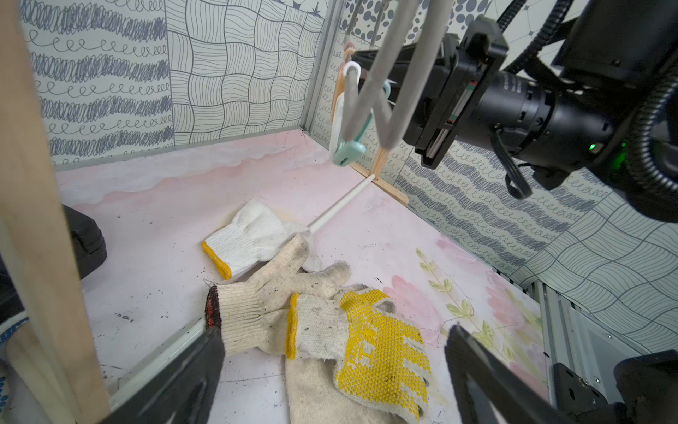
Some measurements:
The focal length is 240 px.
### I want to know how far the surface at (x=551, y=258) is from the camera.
The camera sees the surface at (x=551, y=258) at a depth of 52.4 cm.

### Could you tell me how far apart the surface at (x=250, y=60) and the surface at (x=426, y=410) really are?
Between the surface at (x=250, y=60) and the surface at (x=426, y=410), the distance is 63.0 cm.

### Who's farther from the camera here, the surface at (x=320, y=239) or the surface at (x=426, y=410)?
Of the surface at (x=320, y=239) and the surface at (x=426, y=410), the more distant from the viewpoint is the surface at (x=320, y=239).

